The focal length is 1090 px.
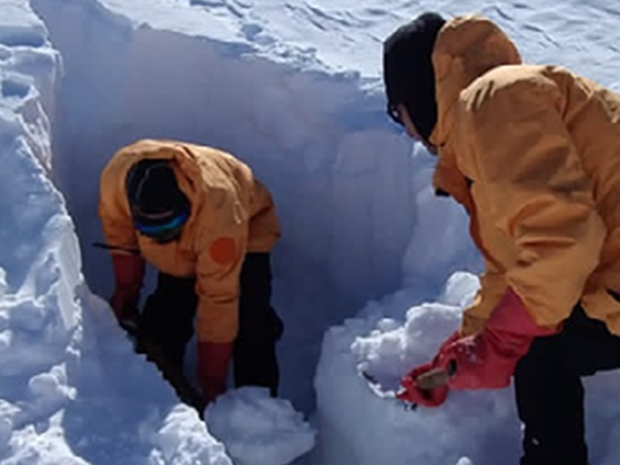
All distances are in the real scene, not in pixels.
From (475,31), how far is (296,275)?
255cm

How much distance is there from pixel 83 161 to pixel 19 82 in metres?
0.82

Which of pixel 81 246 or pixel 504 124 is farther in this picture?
pixel 81 246

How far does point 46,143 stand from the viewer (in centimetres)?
383

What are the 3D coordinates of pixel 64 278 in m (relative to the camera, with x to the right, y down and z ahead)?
(-0.70, 0.13, 3.14)

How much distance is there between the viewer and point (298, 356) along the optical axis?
15.2ft

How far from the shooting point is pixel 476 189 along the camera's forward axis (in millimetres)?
2280

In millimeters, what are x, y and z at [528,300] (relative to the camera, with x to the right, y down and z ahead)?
(460, 143, 2271)

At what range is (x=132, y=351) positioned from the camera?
10.6ft

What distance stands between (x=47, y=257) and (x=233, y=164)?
0.94 m

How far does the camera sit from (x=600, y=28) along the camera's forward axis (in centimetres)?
543

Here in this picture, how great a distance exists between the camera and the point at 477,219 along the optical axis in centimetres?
277

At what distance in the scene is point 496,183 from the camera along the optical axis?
7.06 ft

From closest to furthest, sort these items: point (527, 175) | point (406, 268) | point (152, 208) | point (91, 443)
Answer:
1. point (527, 175)
2. point (91, 443)
3. point (152, 208)
4. point (406, 268)

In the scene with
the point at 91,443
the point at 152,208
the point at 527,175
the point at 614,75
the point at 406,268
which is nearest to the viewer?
the point at 527,175

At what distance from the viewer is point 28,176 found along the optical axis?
3.40 metres

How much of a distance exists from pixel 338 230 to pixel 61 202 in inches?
58.3

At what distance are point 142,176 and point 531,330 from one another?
4.62 ft

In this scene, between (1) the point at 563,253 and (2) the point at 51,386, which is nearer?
(1) the point at 563,253

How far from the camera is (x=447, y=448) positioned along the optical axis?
126 inches

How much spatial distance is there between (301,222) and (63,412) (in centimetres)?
196

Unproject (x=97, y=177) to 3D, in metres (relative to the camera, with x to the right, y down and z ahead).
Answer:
(-0.88, -0.23, 4.55)

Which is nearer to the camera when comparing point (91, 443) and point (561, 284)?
point (561, 284)
